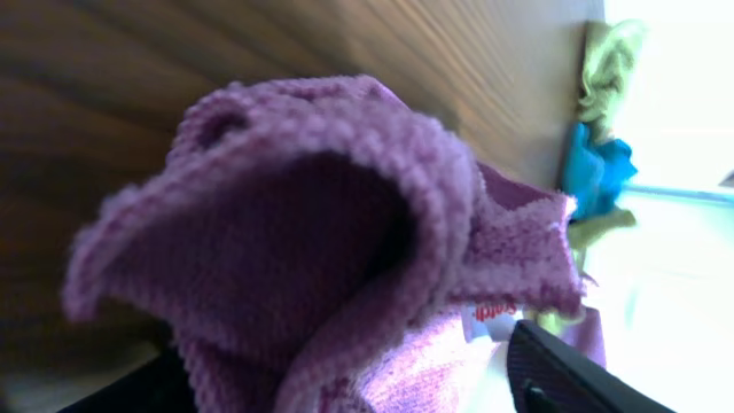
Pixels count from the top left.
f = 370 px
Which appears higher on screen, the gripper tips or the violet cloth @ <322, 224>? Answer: The violet cloth @ <322, 224>
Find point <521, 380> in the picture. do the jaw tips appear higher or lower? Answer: Higher
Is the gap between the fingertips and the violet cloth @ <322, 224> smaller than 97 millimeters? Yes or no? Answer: Yes
